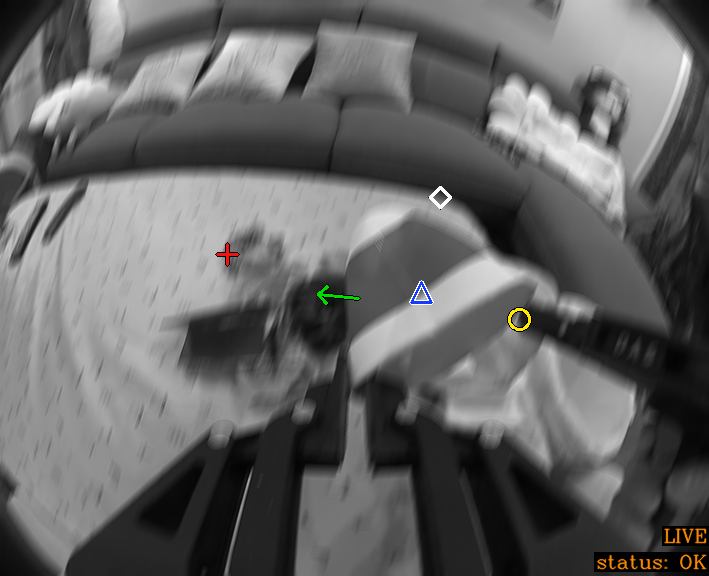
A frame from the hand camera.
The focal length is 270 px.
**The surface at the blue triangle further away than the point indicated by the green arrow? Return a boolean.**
False

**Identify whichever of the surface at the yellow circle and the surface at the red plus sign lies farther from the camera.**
The surface at the red plus sign.

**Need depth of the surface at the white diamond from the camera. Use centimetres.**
85.0 centimeters.

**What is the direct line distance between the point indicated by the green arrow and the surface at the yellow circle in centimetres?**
17.5 centimeters.

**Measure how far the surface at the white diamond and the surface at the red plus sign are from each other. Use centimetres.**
75.3 centimeters.

